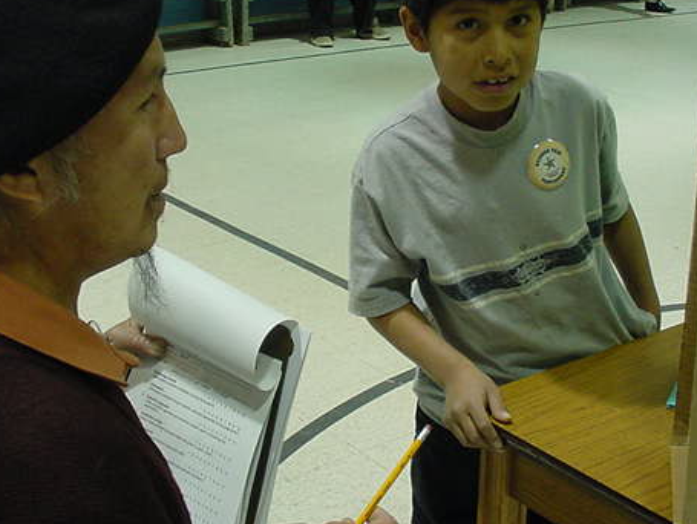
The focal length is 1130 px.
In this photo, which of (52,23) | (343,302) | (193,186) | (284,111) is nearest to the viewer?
(52,23)

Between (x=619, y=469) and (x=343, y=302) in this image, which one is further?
(x=343, y=302)

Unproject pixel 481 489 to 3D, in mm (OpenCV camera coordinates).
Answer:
(152, 259, 1291)

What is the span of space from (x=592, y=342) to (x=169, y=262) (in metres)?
0.54

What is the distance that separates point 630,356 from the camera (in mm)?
1385

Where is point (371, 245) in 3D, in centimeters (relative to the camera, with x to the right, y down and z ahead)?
(3, -2, 138)

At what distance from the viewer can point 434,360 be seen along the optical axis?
1.33m

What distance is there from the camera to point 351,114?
516 centimetres

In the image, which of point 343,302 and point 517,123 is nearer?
point 517,123

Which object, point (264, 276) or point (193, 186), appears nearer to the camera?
point (264, 276)

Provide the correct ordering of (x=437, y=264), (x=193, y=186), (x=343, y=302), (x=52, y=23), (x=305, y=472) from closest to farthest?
(x=52, y=23) → (x=437, y=264) → (x=305, y=472) → (x=343, y=302) → (x=193, y=186)

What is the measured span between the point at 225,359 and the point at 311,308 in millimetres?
1999

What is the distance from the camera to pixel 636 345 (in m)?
1.42

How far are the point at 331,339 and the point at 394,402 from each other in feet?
1.20

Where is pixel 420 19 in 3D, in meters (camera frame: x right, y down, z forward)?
(0.09, -0.31, 1.41)

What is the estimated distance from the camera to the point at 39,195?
81 centimetres

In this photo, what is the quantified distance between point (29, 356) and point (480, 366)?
0.76 metres

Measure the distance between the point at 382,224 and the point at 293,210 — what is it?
2521 millimetres

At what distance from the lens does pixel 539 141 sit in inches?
55.2

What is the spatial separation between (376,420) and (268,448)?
1.47 m

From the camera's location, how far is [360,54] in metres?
6.60

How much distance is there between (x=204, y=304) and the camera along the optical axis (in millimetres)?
1141

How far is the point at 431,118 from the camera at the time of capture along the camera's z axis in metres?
1.40
